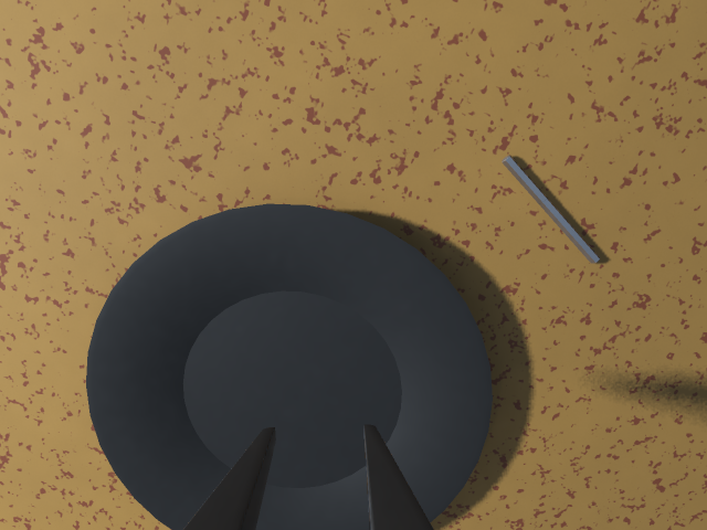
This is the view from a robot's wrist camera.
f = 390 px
Input: the depth at the point at (657, 65)? [cm]
Output: 16.8
Input: Does the point at (255, 71) fall at a range of less than 28 cm from the camera? True or false?
Output: true
Input: depth from camera for the plate @ (288, 361)
[cm]
Output: 19.7
Input: In three-dimensional space, how far apart are the plate @ (288, 361) and the point at (140, 117)? [cm]
Output: 13.4
Input: If I'm looking through this camera, how far away is the point at (359, 21)? [cm]
Output: 16.6
